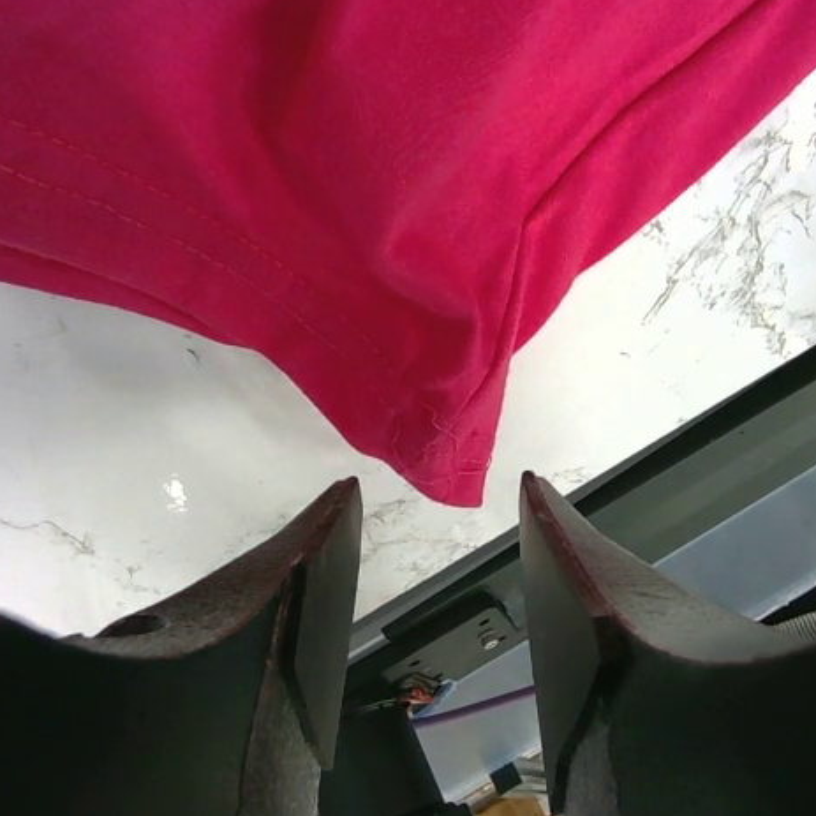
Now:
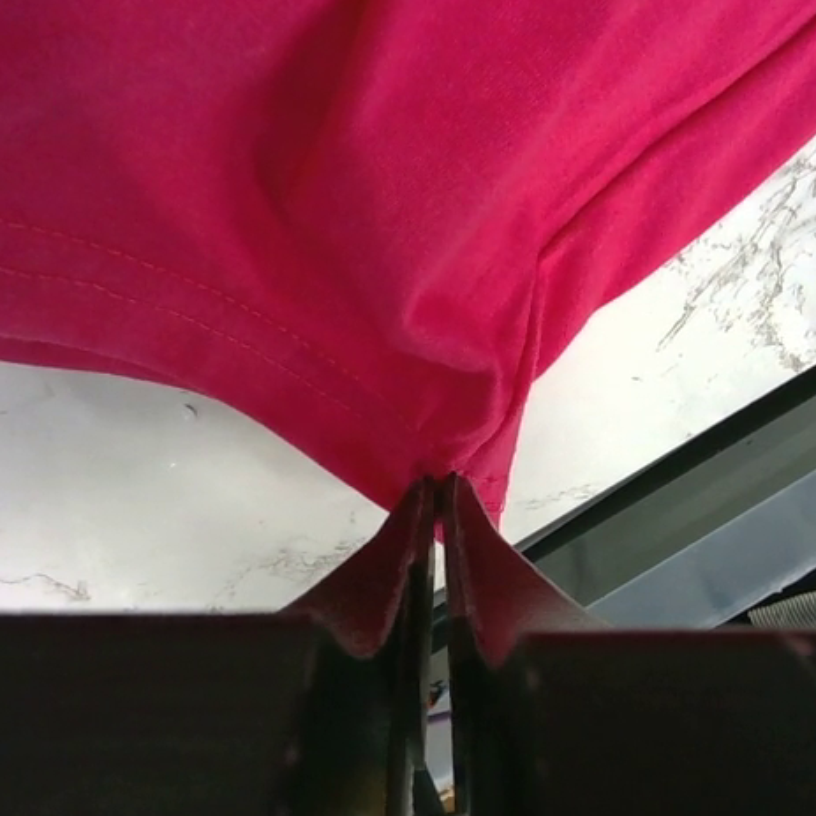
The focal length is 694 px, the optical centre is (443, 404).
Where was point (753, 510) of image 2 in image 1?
[751, 508]
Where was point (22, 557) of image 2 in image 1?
[31, 501]
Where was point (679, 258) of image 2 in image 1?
[658, 226]
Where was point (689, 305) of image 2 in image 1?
[672, 278]
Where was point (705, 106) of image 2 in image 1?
[672, 71]
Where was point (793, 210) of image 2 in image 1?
[768, 184]
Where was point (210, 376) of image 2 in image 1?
[210, 313]
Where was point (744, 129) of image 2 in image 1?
[710, 94]
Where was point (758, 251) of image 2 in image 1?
[736, 225]
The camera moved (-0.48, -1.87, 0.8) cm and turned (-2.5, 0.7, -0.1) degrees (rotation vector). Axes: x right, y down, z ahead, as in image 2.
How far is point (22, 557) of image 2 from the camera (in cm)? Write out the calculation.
Match in image 1: (31, 501)
Lens distortion: small
With the camera's turn undone = (31, 501) rotated by (2.5, -0.7, 0.1) degrees = (21, 470)
Parallax in y = 470 - 557 = -87 px
Pixels from centre = 470 - 404 = 66 px
Depth = (focal length * move down - pixels from centre * move ahead) / parallax = (694 * (-1.87) - 66 * 0.8) / (-87) = (-1297.78 - 52.8) / (-87) = -1350.58 / (-87) = 15.5 cm
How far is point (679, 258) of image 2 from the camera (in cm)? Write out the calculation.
Match in image 1: (658, 226)
Lens distortion: small
With the camera's turn undone = (658, 226) rotated by (2.5, -0.7, 0.1) degrees = (652, 194)
Parallax in y = 194 - 258 = -64 px
Pixels from centre = 194 - 404 = -210 px
Depth = (focal length * move down - pixels from centre * move ahead) / parallax = (694 * (-1.87) - (-210) * 0.8) / (-64) = (-1297.78 - (-168)) / (-64) = -1129.78 / (-64) = 17.7 cm
